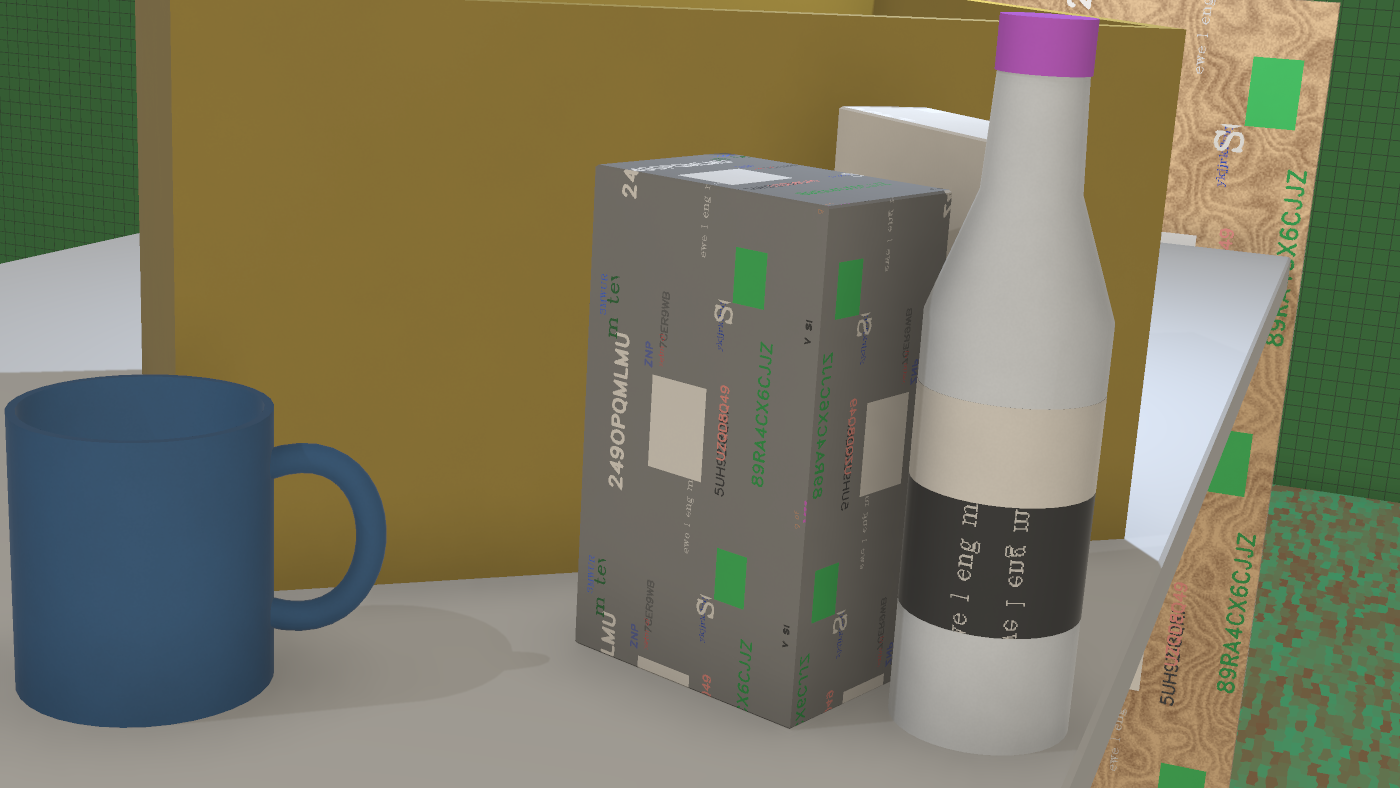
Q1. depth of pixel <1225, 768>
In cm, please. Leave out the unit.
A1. 168.5

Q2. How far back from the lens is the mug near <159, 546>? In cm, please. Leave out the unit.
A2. 56.6

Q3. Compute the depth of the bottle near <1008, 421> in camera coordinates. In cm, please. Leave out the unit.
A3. 56.7

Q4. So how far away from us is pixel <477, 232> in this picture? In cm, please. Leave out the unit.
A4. 68.6

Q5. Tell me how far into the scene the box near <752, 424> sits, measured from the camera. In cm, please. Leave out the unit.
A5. 59.4

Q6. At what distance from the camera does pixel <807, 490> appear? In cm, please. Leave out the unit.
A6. 58.3

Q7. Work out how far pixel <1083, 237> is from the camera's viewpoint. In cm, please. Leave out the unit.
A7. 56.9

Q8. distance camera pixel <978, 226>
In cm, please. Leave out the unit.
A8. 57.1

